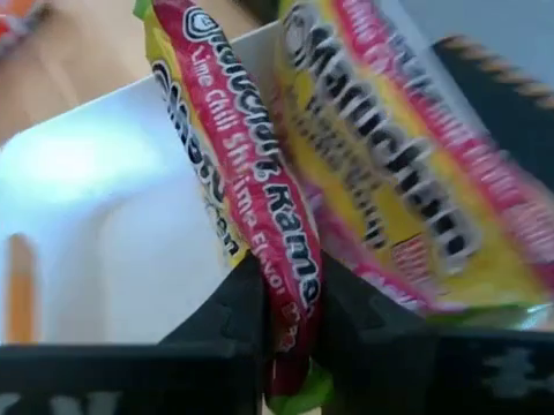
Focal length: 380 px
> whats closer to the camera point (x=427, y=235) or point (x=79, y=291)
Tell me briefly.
In the comparison between point (x=427, y=235) and point (x=79, y=291), the closer to the camera is point (x=427, y=235).
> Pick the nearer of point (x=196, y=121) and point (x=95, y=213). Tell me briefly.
Point (x=196, y=121) and point (x=95, y=213) differ in depth, and the closer of them is point (x=196, y=121).
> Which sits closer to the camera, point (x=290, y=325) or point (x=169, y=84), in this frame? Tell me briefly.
Of point (x=290, y=325) and point (x=169, y=84), the one in front from the camera's view is point (x=290, y=325).
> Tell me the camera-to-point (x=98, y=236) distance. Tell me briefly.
The depth of point (x=98, y=236) is 22.2 centimeters.
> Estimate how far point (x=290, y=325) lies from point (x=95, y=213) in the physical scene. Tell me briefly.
The distance separating point (x=95, y=213) and point (x=290, y=325) is roughly 18.3 centimeters.
